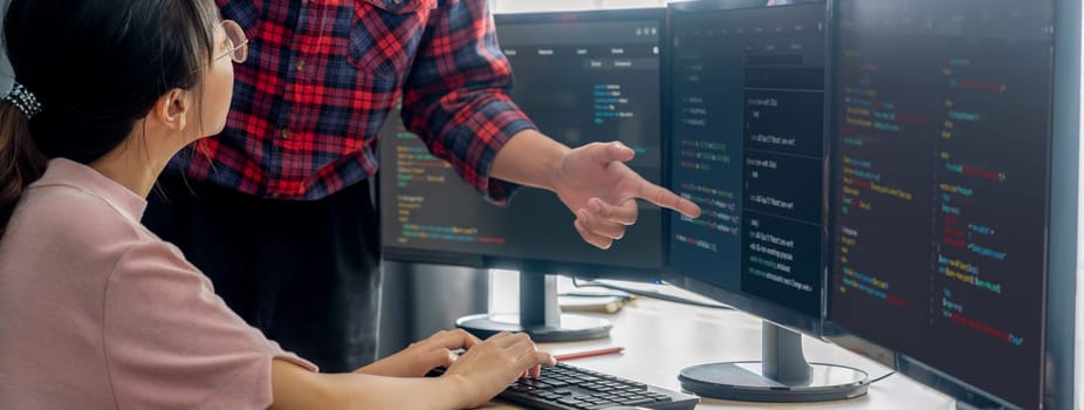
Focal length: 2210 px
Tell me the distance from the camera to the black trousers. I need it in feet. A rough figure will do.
9
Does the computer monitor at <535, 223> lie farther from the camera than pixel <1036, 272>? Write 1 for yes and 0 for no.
1
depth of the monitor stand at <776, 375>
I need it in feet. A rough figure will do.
9
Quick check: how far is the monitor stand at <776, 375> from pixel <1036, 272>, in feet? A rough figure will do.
2
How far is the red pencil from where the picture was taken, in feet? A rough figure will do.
9
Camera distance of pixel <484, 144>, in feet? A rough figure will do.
9
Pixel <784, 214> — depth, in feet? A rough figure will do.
8
